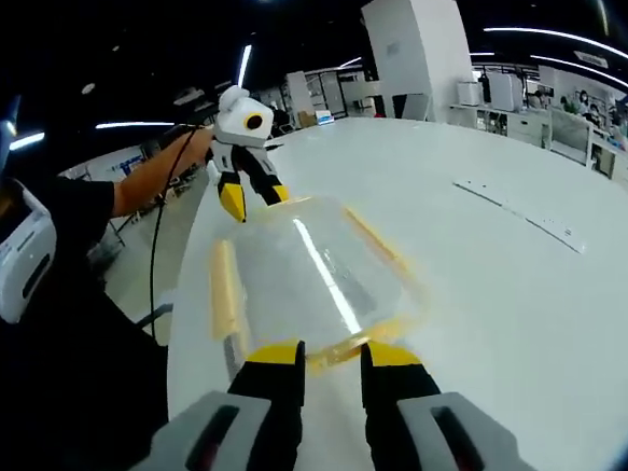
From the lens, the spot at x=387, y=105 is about ten feet away.
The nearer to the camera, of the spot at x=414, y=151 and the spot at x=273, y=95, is the spot at x=414, y=151.
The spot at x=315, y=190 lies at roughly two feet from the camera.
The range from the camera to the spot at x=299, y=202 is one foot.
